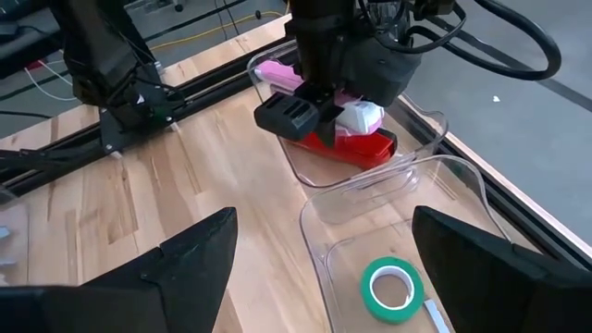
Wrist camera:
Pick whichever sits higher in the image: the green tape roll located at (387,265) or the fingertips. In the image, the fingertips appear higher than the green tape roll located at (387,265).
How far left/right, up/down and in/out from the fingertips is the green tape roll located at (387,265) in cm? In gripper coordinates, the offset from the fingertips to the green tape roll is 7.7 cm to the right, 14.8 cm down and 15.8 cm forward.
